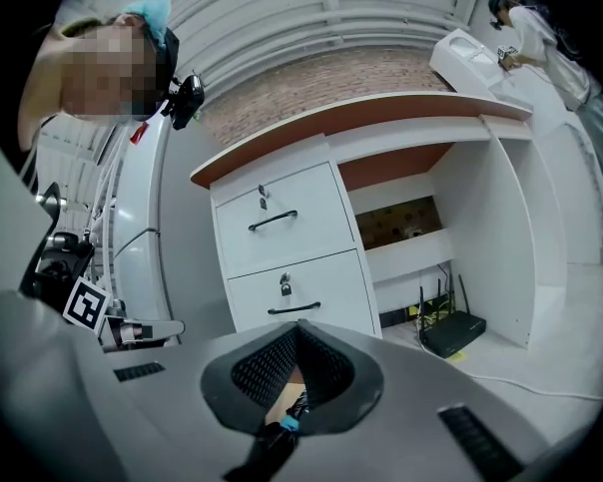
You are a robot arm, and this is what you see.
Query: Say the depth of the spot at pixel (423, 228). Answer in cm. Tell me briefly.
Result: Estimated at 71.5 cm.
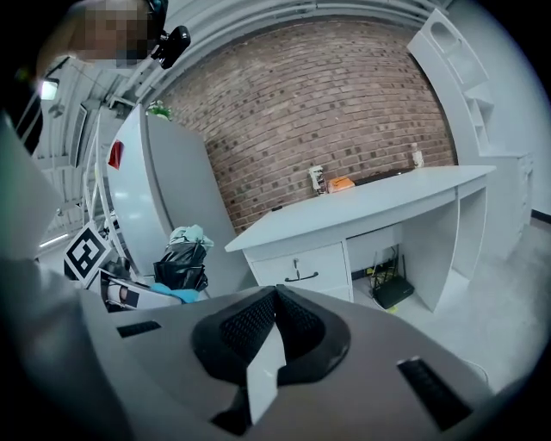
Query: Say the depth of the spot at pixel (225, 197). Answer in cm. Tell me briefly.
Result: Estimated at 98.0 cm.
